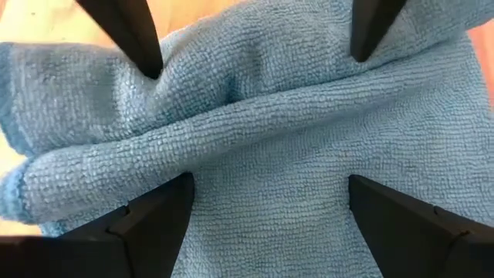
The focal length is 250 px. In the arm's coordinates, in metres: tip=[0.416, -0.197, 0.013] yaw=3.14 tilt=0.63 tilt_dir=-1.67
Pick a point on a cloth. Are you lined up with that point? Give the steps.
Cloth: pixel (265, 114)
Going straight down, the gripper lands at: (272, 185)
Gap right in the image ≈ -0.006 m
Gap up in the image ≈ 0.023 m
Image right, in the arm's axes = (cos(yaw), sin(yaw)) = (cos(3.14), sin(3.14)) = (-1.000, 0.002)
Image up, in the arm's axes = (-sin(yaw), cos(yaw)) = (-0.002, -1.000)
Move = gap right × image right + gap up × image up = -0.006 × (-1.000, 0.002) + 0.023 × (-0.002, -1.000) = (0.006, -0.023) m
Goal = tip + move = (0.416, -0.197) + (0.006, -0.023) = (0.422, -0.220) m
Distance to move = √(0.006² + (-0.023)²) = 0.024 m
Lined up (within 0.02 m)? 0.024 ≥ 0.02, so no
